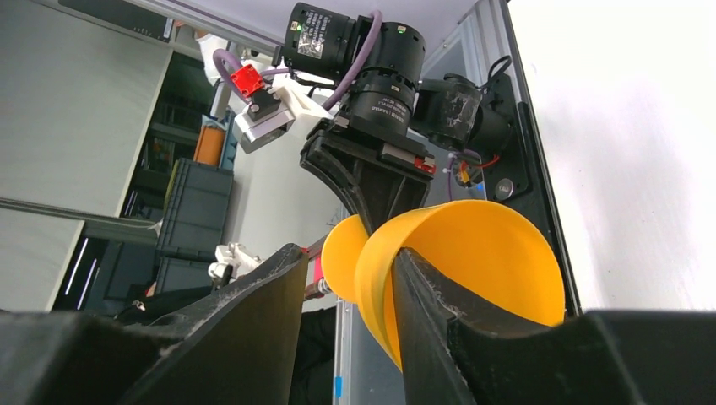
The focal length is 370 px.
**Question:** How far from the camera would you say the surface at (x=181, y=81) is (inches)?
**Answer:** Approx. 115.0 in.

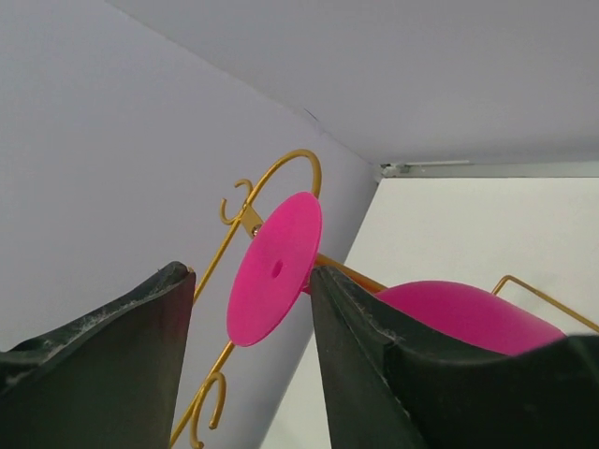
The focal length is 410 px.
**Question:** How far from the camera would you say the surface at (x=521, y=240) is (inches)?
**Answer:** Approx. 18.8 in.

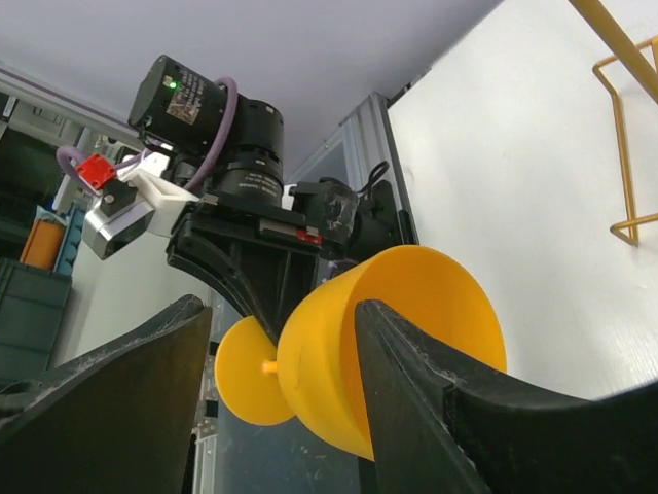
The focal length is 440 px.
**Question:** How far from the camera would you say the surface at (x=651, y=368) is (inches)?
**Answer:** Approx. 13.7 in.

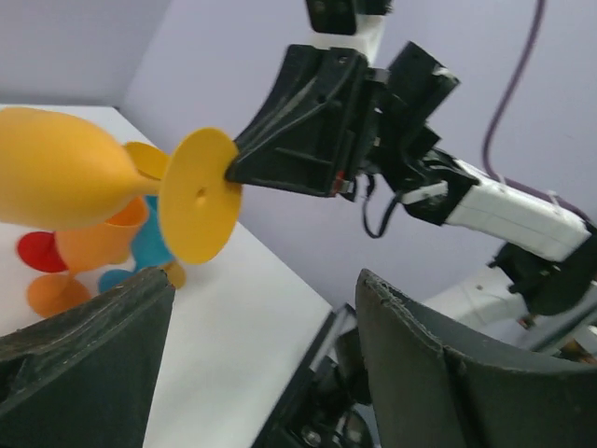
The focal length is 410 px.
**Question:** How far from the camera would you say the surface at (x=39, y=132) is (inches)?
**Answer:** Approx. 9.2 in.

